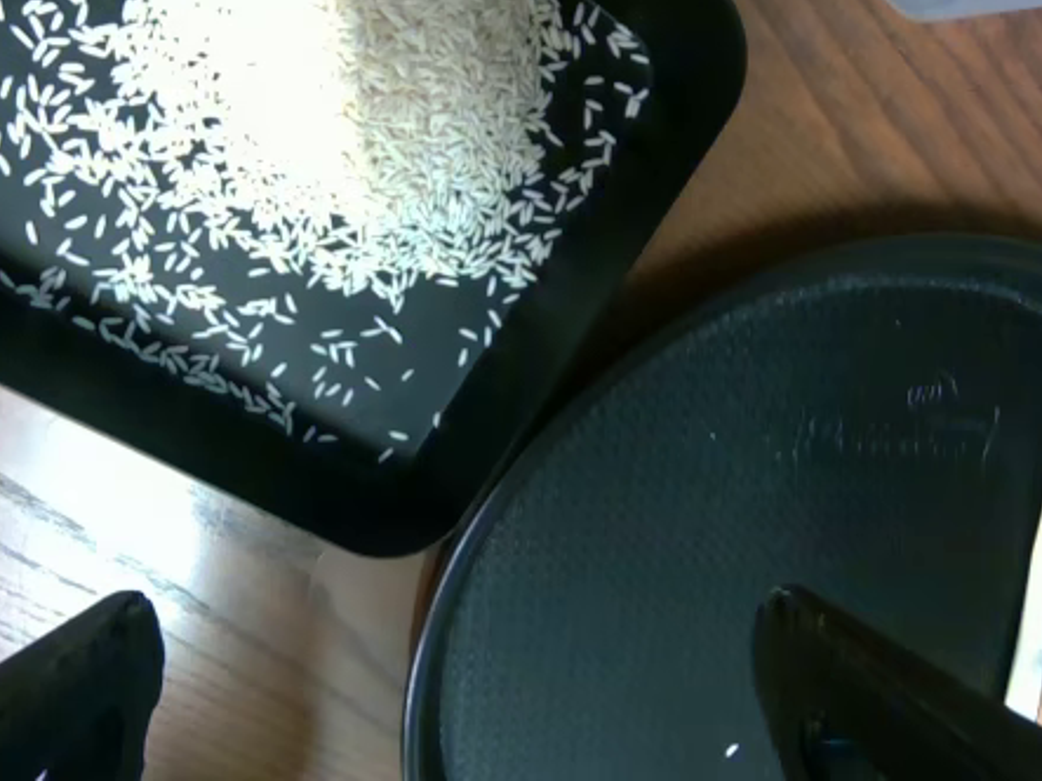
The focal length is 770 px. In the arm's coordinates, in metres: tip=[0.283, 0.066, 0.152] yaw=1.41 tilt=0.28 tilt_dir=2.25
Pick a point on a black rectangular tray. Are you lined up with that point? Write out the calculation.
Black rectangular tray: at (372, 502)
Spot straight below the gripper: (362, 341)
Error right in the image ≈ 0.001 m
Error up in the image ≈ -0.051 m
Image right, in the arm's axes = (cos(yaw), sin(yaw)) = (cos(1.41), sin(1.41)) = (0.160, 0.987)
Image up, in the arm's axes = (-sin(yaw), cos(yaw)) = (-0.987, 0.160)
Move = error right × image right + error up × image up = 0.001 × (0.160, 0.987) + (-0.051) × (-0.987, 0.160) = (0.050, -0.007) m
New position = tip + move = (0.283, 0.066) + (0.050, -0.007) = (0.333, 0.059) m
Length of the move = √(0.050² + (-0.007)²) = 0.050 m
Lined up (within 0.02 m)? 0.050 ≥ 0.02, so no
